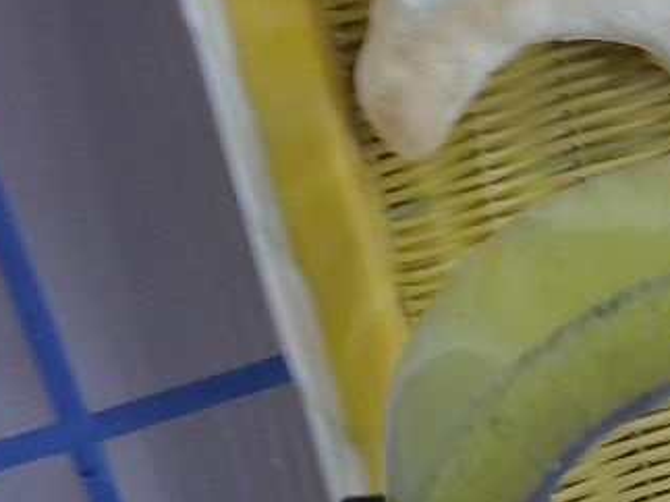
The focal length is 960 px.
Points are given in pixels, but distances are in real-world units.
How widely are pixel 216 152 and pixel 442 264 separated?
0.263 feet

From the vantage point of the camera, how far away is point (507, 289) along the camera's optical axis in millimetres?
145

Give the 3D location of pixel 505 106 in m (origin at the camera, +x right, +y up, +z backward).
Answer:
(0.054, 0.046, -0.301)

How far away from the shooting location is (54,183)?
0.297 m

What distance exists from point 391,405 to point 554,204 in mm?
44

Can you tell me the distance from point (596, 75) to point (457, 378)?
192 mm

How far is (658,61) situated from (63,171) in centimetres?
18.9

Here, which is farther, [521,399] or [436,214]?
[436,214]

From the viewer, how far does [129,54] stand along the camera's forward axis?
0.953 feet

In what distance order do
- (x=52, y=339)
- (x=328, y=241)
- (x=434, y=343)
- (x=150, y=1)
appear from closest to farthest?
(x=434, y=343)
(x=328, y=241)
(x=150, y=1)
(x=52, y=339)

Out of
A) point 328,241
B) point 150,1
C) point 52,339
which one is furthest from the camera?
point 52,339

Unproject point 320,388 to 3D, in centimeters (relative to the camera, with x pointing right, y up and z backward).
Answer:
(-0.4, -3.5, -25.0)

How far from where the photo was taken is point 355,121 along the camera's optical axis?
0.294m

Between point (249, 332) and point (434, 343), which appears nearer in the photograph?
point (434, 343)

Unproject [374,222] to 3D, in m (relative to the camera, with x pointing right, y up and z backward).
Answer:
(0.012, 0.009, -0.299)

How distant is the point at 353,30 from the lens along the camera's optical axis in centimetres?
29.0

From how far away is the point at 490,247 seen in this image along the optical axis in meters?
0.168

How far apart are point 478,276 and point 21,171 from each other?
182 millimetres

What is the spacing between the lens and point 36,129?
0.293 metres

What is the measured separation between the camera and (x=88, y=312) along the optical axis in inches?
12.07

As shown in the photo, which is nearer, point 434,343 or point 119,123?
point 434,343

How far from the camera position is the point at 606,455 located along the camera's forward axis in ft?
1.068

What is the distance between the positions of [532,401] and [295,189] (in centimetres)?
13.6
